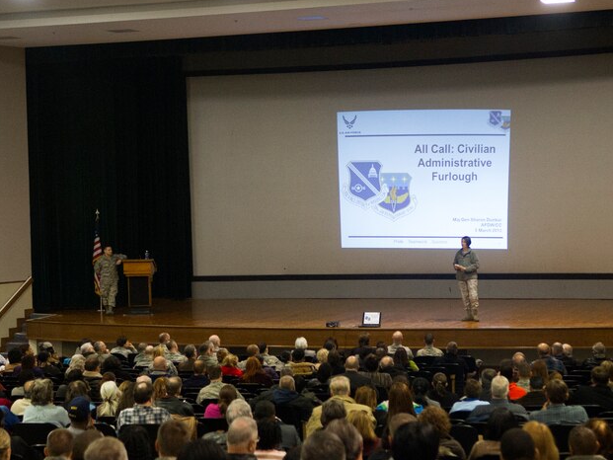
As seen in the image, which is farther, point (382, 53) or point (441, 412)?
point (382, 53)

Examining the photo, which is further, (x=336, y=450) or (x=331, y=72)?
(x=331, y=72)

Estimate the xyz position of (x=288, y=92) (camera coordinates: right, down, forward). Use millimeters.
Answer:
(-318, -2454, 18482)

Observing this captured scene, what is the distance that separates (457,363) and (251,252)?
8936mm

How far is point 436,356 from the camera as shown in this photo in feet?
36.6

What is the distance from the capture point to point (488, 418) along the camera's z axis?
679 centimetres

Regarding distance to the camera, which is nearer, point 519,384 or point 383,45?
point 519,384

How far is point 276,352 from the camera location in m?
14.4

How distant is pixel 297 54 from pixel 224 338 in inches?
242

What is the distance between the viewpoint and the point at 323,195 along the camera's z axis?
1837cm

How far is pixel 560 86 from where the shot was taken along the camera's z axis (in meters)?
17.1

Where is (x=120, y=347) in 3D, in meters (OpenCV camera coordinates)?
(-2.16, 1.37, 11.94)

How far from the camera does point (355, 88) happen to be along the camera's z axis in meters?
18.1

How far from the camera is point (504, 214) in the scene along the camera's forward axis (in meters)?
17.3

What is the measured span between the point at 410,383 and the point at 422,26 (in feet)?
28.2

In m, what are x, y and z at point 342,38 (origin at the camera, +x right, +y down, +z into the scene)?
(0.54, -2.93, 15.97)

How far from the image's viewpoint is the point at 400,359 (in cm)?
988

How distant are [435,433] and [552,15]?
12.0 m

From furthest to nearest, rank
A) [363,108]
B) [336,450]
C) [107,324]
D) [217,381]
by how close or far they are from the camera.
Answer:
[363,108]
[107,324]
[217,381]
[336,450]

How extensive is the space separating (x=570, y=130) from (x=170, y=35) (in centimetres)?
666

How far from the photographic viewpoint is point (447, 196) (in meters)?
17.3

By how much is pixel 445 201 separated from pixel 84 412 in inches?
477

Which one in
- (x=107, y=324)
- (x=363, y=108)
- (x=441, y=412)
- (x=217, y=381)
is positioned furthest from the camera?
(x=363, y=108)
